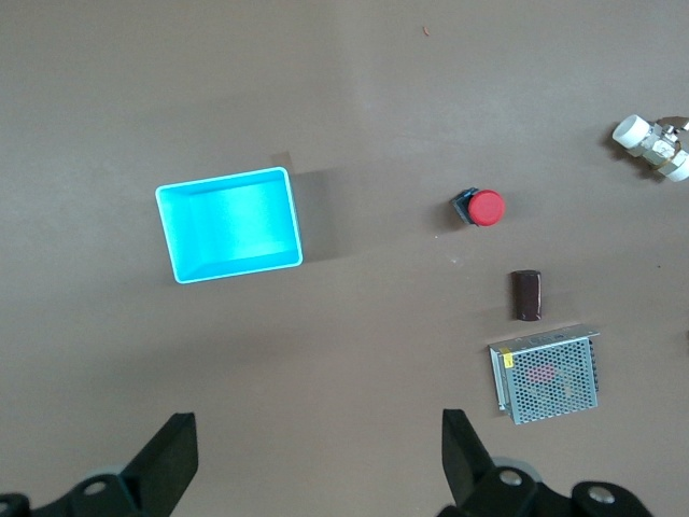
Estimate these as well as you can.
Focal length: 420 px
Where in the image do you see the red button, and how far from the camera (in centimeters)?
(484, 208), 44.4 cm
Camera distance of the spot at pixel (190, 144) (centimeters)? Number only.
50.5
Checking: how far is the cyan box from my camera right now (centimeters)? Number only.
52.1
